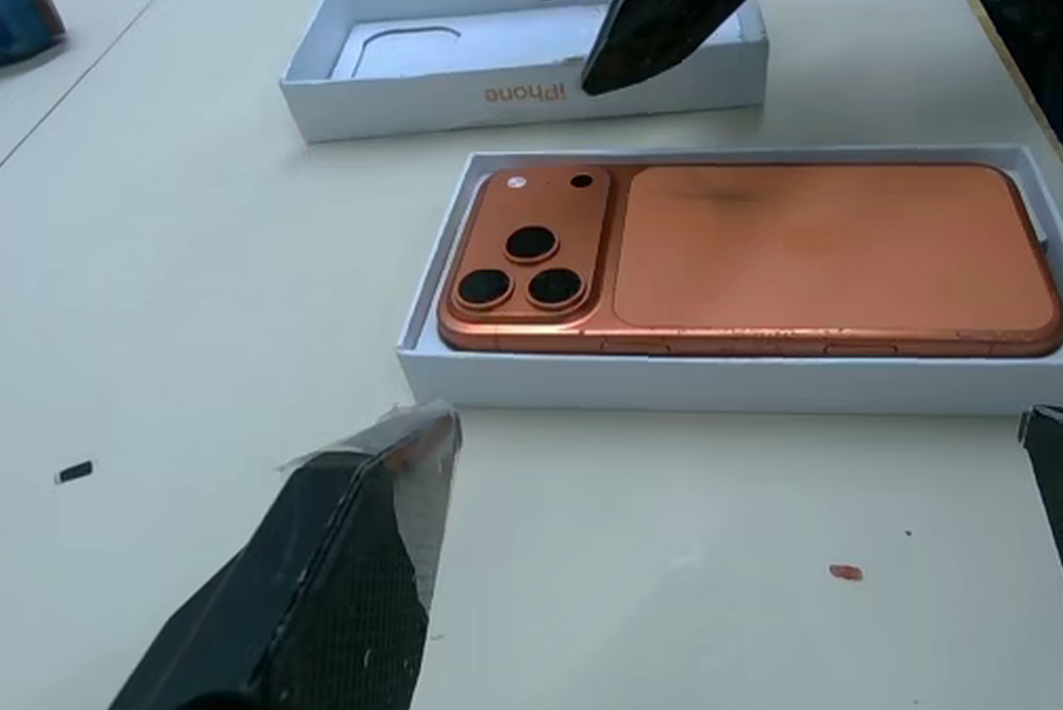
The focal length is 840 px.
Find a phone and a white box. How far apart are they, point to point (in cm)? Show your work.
Phone: pixel (748, 260), depth ≈ 22.7 cm
White box: pixel (1000, 386), depth ≈ 20.1 cm
Gap across the image ≈ 6.8 cm
Depth gap = 22.7 - 20.1 = 2.6 cm
Straight-line distance = sqrt(gap across the image^2 + depth gap^2) = sqrt(6.8^2 + 2.6^2) = 7.3 cm
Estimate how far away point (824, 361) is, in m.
0.199
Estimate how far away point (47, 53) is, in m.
0.385
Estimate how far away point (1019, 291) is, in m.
0.212
